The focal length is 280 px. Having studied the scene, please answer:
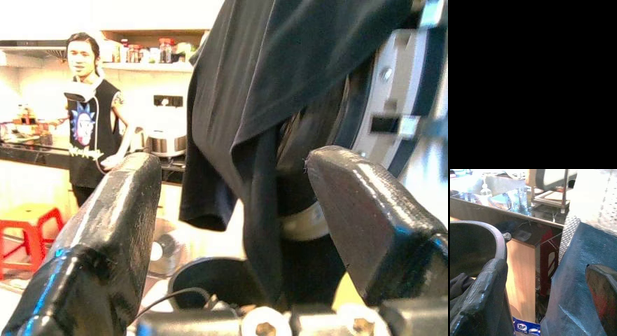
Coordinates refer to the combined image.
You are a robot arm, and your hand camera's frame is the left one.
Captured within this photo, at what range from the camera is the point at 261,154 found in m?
0.270

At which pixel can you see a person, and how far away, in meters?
(88,119), 1.363 meters

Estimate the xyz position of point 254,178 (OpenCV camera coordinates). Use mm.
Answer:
(30, 13, 281)

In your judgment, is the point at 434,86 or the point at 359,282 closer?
the point at 359,282

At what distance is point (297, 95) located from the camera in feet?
0.814

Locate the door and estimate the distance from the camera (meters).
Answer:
(392, 105), 0.254 meters

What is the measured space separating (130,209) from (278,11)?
0.774 feet

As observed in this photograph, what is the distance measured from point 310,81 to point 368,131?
7.7 cm

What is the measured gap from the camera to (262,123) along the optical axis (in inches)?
9.98

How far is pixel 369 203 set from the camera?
2.66 inches

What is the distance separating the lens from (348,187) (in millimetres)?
76

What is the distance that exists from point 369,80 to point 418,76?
38 millimetres

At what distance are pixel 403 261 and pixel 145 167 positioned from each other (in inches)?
2.67

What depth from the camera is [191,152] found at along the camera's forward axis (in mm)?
495

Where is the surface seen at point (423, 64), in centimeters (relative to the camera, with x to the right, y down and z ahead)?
(16.9, -8.5, 23.8)

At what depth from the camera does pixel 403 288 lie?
0.063 meters

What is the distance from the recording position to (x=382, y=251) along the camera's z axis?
65 millimetres

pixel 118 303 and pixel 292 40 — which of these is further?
pixel 292 40

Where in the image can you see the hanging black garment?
[280, 91]
